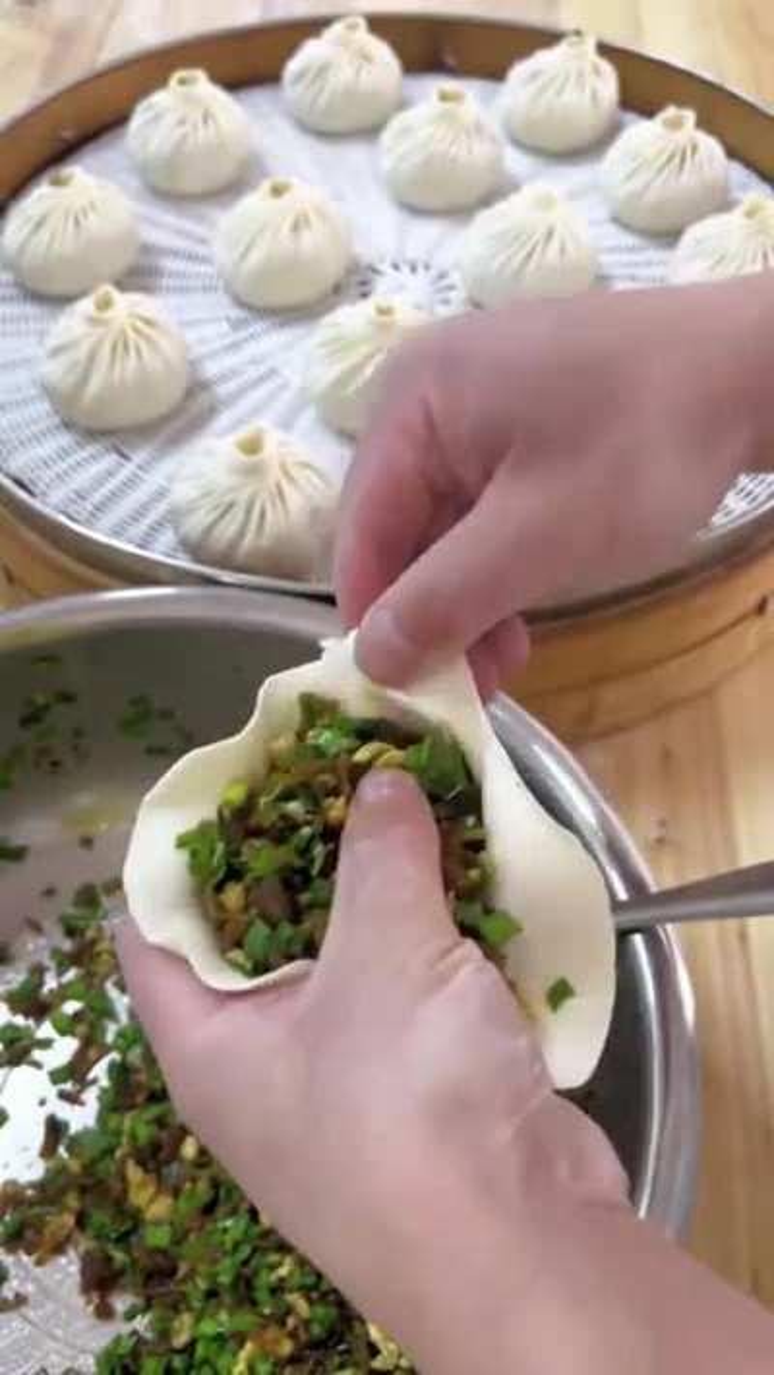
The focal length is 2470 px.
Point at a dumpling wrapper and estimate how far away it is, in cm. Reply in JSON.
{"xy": [511, 842], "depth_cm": 52.3}
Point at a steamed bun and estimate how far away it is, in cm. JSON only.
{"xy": [256, 505], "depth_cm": 71.0}
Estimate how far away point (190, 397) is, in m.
0.797
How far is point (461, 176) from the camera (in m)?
0.858
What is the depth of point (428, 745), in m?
0.539
